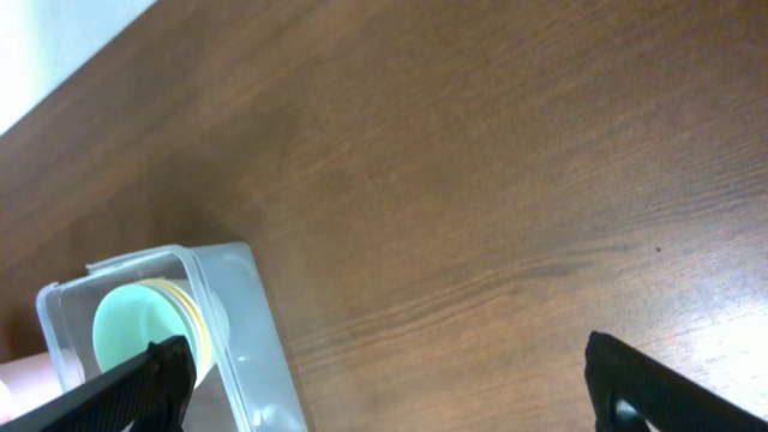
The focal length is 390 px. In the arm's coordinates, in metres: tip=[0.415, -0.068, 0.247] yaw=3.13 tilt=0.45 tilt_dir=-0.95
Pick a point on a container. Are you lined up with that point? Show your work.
Container: pixel (244, 401)
Going straight down, the gripper lands at: (463, 236)
Offset right in the image ≈ -0.161 m
Offset up in the image ≈ -0.129 m
Image right, in the arm's axes = (cos(yaw), sin(yaw)) = (cos(3.13), sin(3.13)) = (-1.000, 0.012)
Image up, in the arm's axes = (-sin(yaw), cos(yaw)) = (-0.012, -1.000)
Move = offset right × image right + offset up × image up = -0.161 × (-1.000, 0.012) + (-0.129) × (-0.012, -1.000) = (0.163, 0.127) m
New position = tip + move = (0.415, -0.068) + (0.163, 0.127) = (0.578, 0.059) m
Length of the move = √(0.163² + 0.127²) = 0.207 m
Lined up (within 0.02 m)? 0.207 ≥ 0.02, so no
